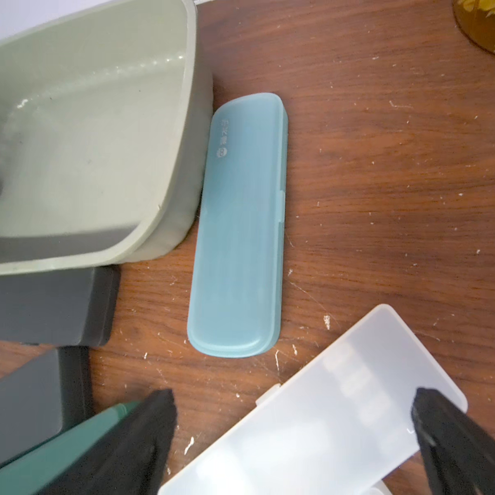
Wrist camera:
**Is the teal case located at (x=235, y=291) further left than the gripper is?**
yes

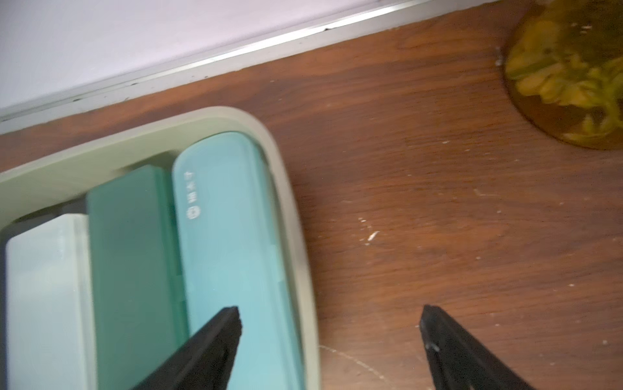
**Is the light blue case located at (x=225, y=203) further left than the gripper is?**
yes

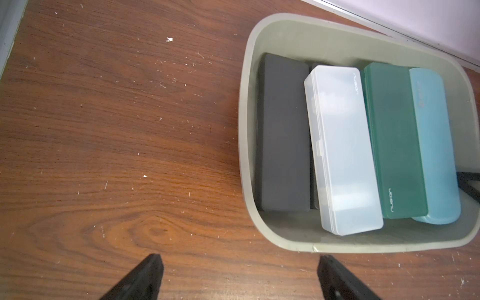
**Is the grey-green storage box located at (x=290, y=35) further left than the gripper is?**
no

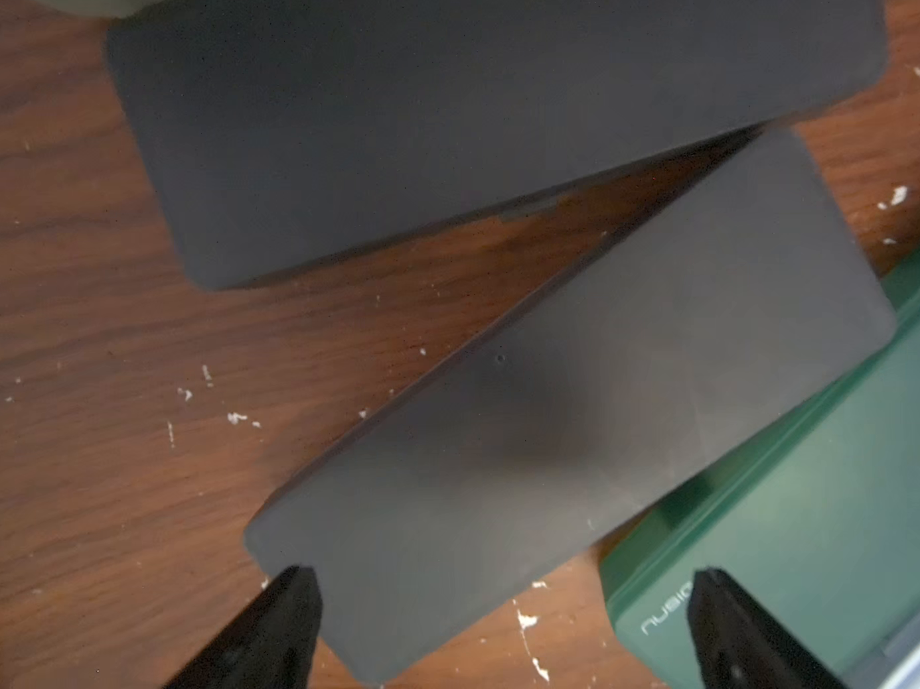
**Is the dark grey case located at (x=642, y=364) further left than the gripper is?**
no

